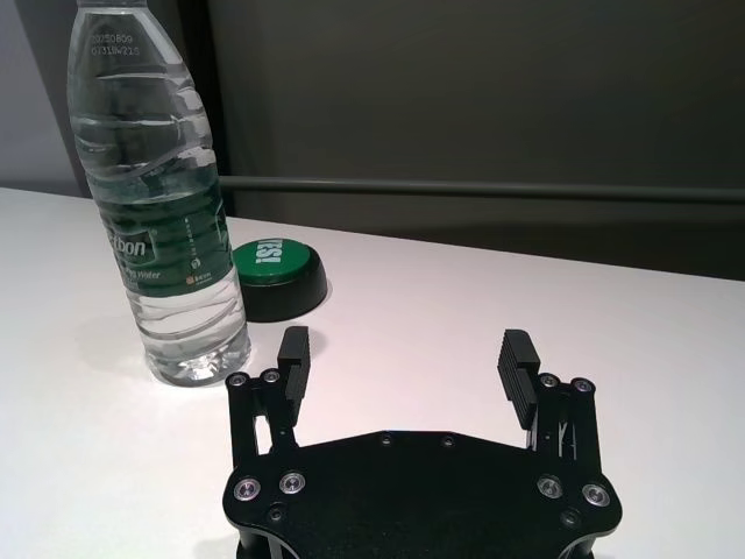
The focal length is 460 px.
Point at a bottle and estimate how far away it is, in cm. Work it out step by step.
Position in the image: (137, 117)
Opposite edges: (98, 207), (215, 167)
Span in the image = sqrt((215 - 98)^2 + (207 - 167)^2) = 124 px
True span ≈ 5.7 cm
Depth = focal length * true span / span in the image = 460 * 5.7 / 124 = 21.1 cm
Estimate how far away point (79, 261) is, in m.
0.41
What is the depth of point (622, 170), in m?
0.83
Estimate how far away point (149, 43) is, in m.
0.19
